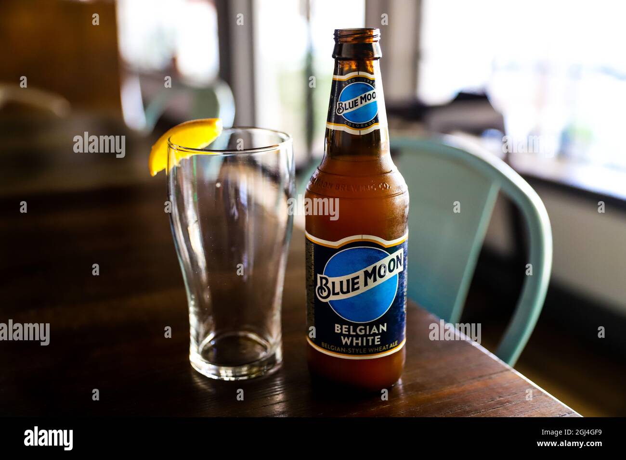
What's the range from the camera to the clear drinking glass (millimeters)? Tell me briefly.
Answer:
That's 578 millimetres.
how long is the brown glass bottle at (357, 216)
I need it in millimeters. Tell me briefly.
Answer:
Estimated 220 millimetres.
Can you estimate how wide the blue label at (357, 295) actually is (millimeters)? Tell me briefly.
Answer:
Just about 60 millimetres.
